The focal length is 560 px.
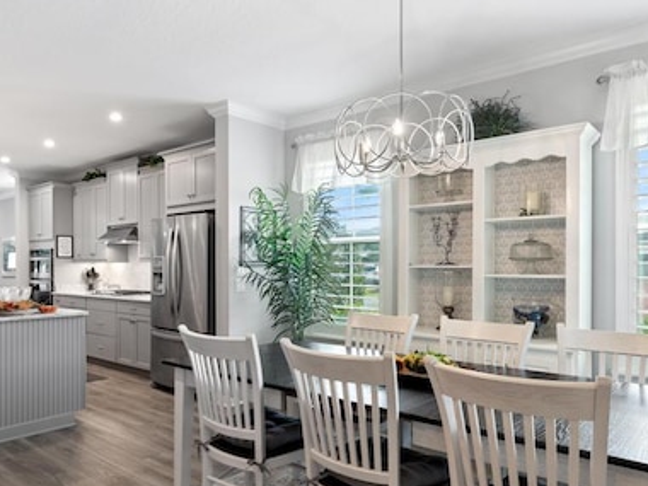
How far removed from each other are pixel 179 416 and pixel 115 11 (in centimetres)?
226

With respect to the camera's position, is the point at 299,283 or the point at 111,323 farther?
the point at 111,323

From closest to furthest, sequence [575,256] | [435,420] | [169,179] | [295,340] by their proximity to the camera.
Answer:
[435,420] → [575,256] → [295,340] → [169,179]

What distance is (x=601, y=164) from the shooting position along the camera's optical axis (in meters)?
3.77

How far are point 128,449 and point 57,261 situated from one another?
16.1ft

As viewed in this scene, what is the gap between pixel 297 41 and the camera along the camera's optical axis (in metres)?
3.65

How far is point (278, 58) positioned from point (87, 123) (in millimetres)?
2483

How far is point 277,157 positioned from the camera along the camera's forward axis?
5348 millimetres

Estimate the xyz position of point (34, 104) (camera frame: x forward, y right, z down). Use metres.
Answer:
(4.72, -2.51, -1.20)

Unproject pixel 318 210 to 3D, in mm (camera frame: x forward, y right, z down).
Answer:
(5014, -68, -280)

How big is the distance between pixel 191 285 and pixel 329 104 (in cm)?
205

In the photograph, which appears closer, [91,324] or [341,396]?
[341,396]

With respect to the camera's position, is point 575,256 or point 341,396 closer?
point 341,396

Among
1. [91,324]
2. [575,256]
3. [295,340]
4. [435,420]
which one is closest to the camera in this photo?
[435,420]

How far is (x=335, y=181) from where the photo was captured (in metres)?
4.90

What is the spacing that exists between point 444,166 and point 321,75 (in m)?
1.86

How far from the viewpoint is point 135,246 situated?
24.2ft

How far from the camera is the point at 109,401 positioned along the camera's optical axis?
4.85 m

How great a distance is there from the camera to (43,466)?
3.25 m

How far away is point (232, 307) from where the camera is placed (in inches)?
190

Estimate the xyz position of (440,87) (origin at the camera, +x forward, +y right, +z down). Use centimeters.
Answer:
(450, 88, -118)

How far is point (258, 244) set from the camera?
15.9ft

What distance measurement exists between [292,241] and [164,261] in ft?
4.95
